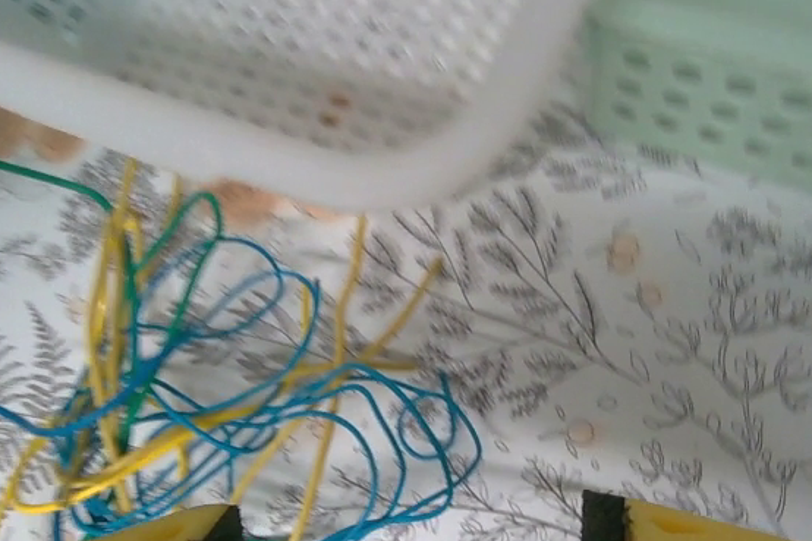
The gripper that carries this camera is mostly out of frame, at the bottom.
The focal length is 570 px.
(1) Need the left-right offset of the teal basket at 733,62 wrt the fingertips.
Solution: Approximately 3.1 in right.
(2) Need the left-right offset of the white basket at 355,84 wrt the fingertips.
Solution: Approximately 0.9 in left.
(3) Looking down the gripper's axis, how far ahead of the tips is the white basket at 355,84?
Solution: Approx. 7.6 in.
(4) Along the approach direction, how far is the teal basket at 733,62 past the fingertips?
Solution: Roughly 3.2 in ahead of the tips.
